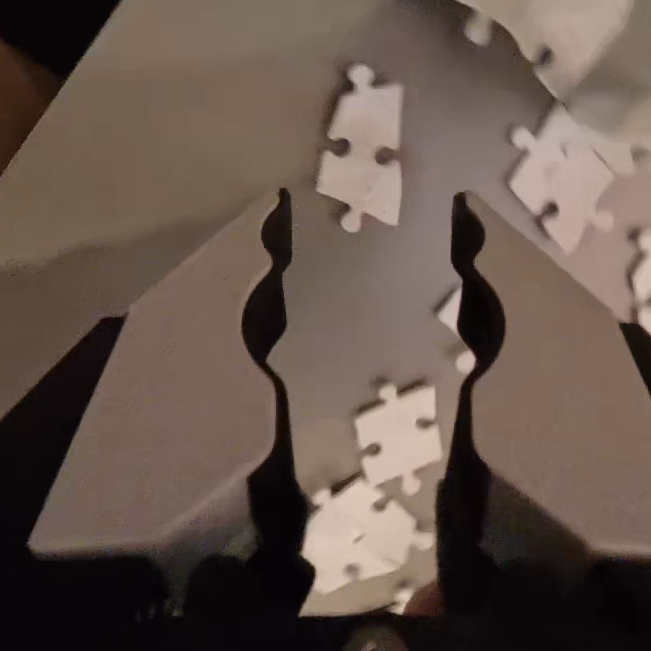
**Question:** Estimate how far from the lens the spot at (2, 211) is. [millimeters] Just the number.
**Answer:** 171

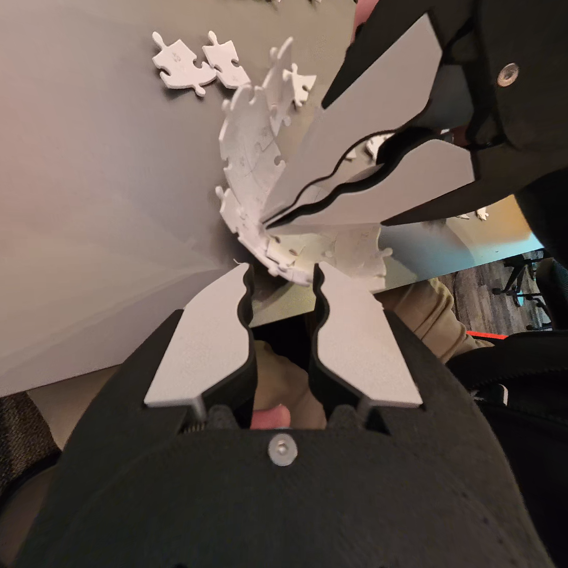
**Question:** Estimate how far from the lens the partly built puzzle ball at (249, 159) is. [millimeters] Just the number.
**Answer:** 133

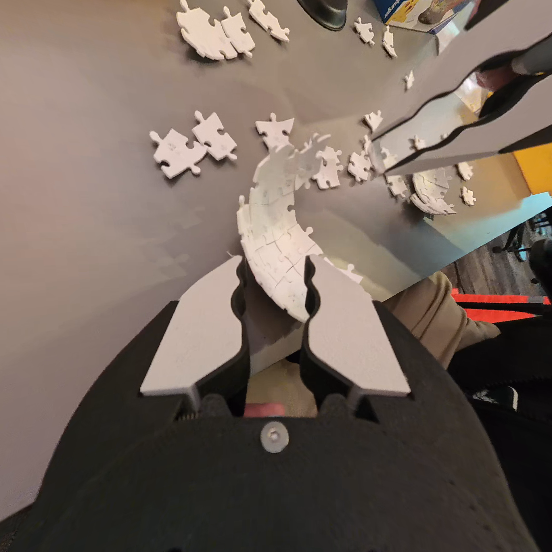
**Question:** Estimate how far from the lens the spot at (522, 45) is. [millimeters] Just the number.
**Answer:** 122

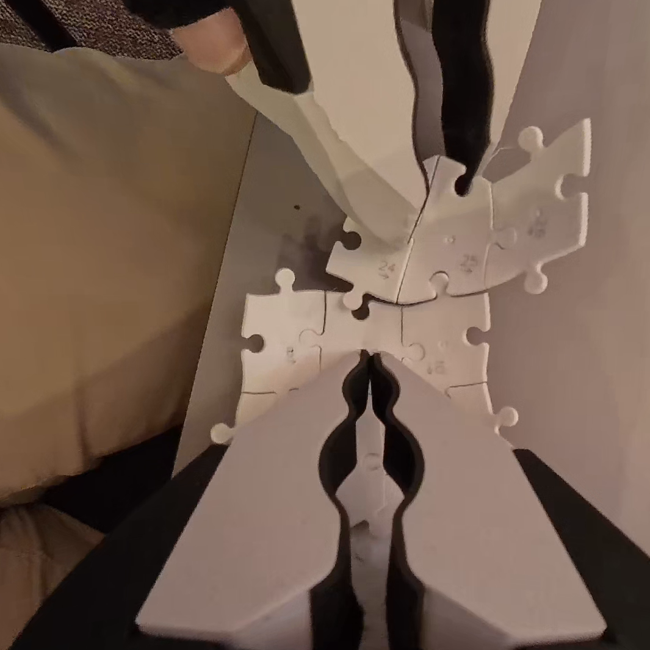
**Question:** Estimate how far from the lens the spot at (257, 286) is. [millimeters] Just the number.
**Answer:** 168

